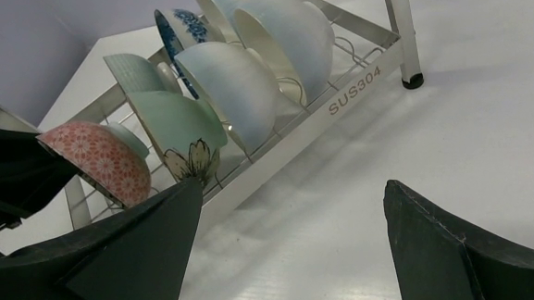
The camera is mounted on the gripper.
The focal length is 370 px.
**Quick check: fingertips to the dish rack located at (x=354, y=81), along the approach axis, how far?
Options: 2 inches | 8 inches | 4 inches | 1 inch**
8 inches

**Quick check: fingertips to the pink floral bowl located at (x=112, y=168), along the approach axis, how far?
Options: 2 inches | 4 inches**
4 inches

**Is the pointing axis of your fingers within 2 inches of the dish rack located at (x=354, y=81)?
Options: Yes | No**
No

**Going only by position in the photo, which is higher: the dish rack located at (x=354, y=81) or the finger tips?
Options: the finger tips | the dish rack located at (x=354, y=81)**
the dish rack located at (x=354, y=81)

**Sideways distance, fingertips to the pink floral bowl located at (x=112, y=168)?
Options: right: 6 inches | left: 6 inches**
left: 6 inches

